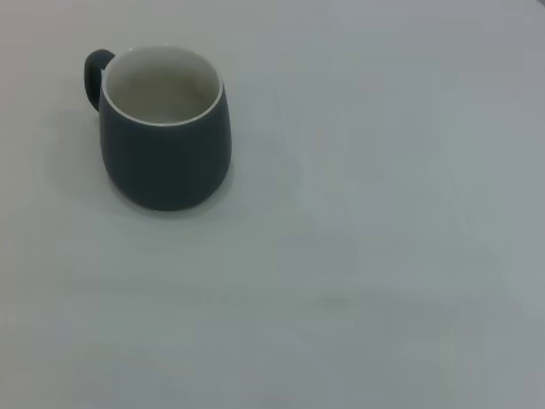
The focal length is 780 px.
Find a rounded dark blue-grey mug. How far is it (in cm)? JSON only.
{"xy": [166, 132], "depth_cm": 51.0}
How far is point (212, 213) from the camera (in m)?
0.576
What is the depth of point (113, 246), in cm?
55.5
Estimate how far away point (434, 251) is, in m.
0.573
